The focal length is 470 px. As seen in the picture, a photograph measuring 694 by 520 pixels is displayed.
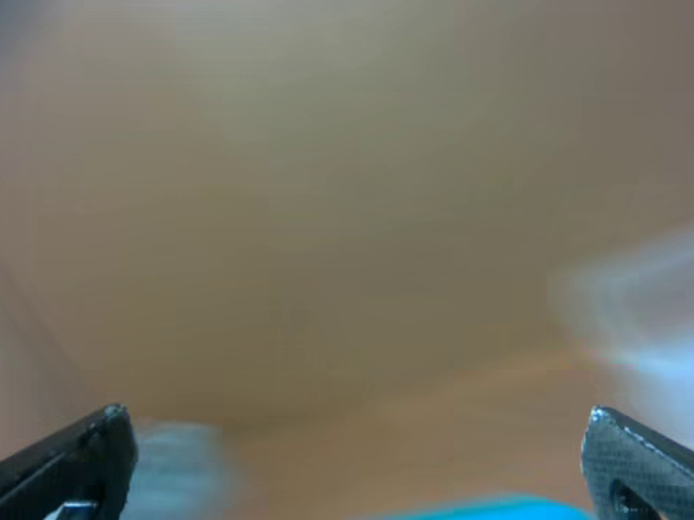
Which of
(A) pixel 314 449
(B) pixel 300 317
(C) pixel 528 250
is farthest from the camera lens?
(B) pixel 300 317

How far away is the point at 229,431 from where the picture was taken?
0.82m

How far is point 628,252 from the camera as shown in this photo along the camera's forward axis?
55.5cm

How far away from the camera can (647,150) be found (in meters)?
0.52

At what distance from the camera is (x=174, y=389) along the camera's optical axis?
2.716 ft

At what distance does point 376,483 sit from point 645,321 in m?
0.33

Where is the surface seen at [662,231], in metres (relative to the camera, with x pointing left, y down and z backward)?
(-0.372, -0.033, -0.539)

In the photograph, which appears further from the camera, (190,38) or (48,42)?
(48,42)

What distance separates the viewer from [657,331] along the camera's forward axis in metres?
0.47

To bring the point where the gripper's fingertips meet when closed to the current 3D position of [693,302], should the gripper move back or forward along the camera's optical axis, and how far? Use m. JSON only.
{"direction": "forward", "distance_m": 0.357}

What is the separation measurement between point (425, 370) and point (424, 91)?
1.259 feet

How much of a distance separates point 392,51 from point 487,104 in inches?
5.12

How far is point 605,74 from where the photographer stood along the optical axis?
505 mm

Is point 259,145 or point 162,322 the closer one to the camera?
point 259,145

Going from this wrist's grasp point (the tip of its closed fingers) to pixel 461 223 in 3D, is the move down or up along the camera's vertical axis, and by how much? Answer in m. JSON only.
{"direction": "up", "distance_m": 0.082}

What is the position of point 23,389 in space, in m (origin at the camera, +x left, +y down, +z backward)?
(0.641, 0.257, -0.938)

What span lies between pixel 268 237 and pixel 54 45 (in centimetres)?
40.7

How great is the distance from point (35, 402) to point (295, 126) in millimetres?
787

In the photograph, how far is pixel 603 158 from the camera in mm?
532

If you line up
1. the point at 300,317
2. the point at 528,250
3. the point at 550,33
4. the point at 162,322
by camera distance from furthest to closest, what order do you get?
the point at 162,322
the point at 300,317
the point at 528,250
the point at 550,33

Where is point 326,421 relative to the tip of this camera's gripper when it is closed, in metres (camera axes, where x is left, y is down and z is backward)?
(0.032, 0.203, -0.596)

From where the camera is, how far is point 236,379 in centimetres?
78.2

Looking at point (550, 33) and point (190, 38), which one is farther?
point (190, 38)

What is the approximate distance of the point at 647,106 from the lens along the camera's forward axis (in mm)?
504

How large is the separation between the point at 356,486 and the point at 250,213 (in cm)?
38.3

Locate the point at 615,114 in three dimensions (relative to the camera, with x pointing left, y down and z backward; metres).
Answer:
(-0.301, -0.163, -0.514)

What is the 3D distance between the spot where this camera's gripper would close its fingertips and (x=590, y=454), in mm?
47
